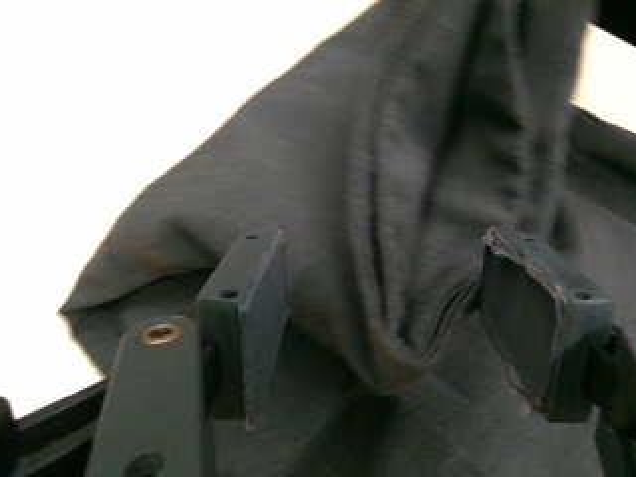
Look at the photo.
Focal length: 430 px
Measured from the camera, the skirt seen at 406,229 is 166 millimeters away.
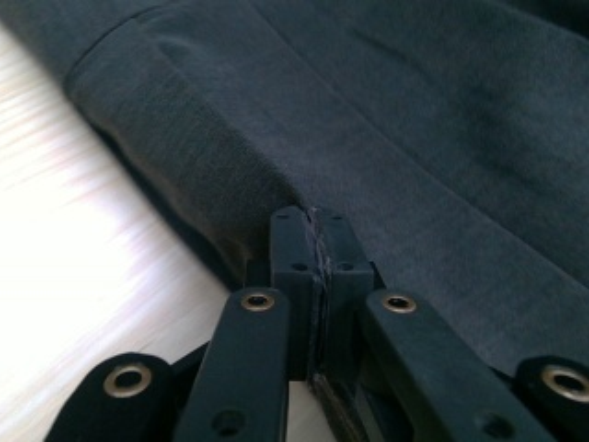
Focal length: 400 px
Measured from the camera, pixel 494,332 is 154 millimeters away.
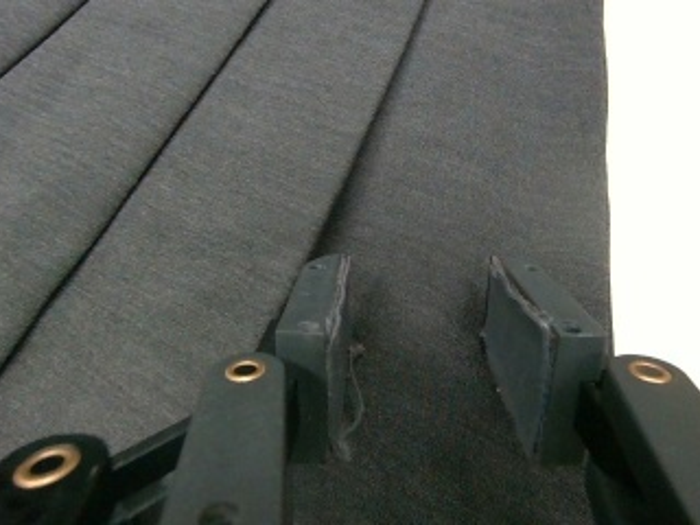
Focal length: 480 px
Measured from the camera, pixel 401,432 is 90 millimeters away.
